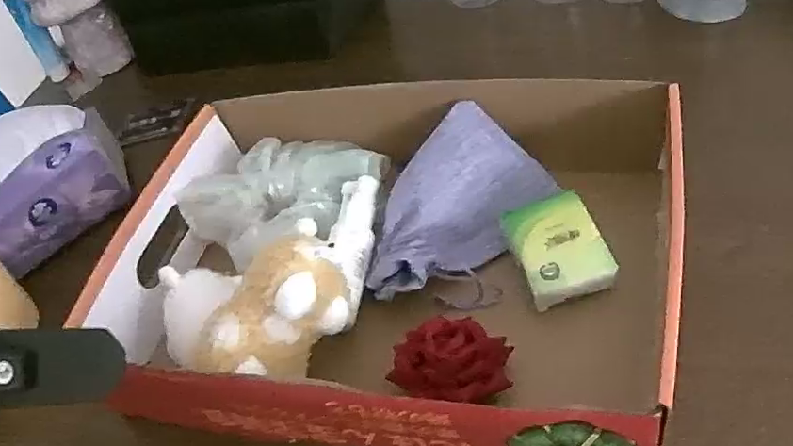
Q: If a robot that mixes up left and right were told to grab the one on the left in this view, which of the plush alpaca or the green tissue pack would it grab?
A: the green tissue pack
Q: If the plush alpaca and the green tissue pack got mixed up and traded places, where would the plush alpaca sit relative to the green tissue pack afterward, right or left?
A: right
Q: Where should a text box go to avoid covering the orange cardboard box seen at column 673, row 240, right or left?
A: left
